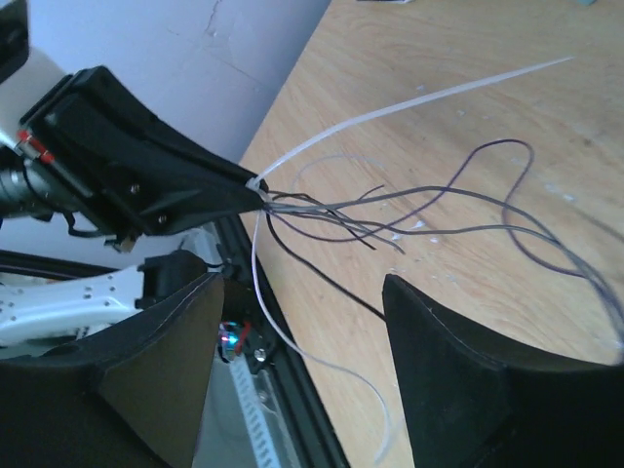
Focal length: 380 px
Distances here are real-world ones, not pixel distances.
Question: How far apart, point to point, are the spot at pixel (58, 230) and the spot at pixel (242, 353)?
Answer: roughly 51.3 cm

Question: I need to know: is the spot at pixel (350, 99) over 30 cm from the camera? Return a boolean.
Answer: true

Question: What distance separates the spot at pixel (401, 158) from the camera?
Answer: roughly 40.5 cm

